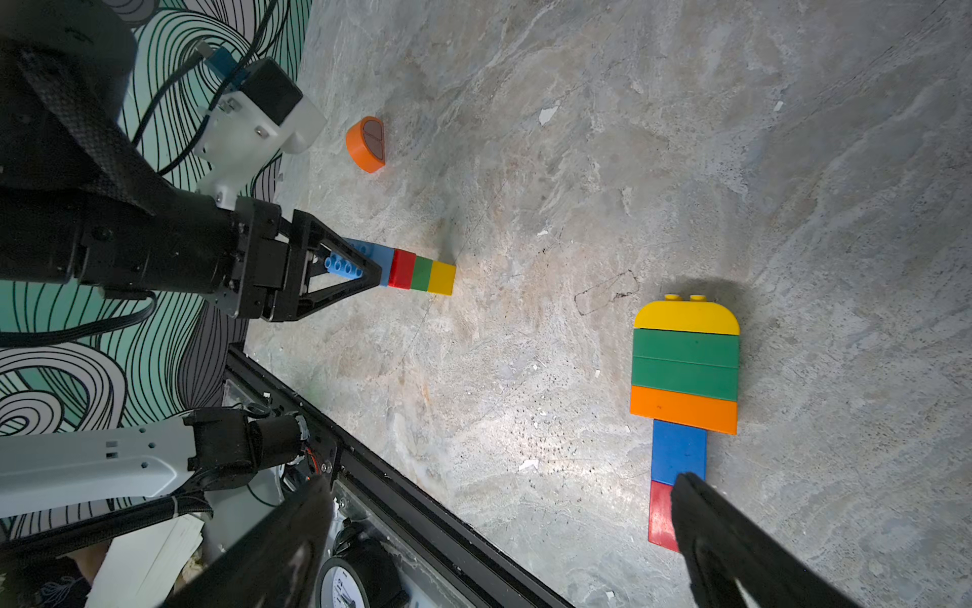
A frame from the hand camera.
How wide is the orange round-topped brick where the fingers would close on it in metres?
0.049
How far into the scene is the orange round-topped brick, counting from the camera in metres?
0.453
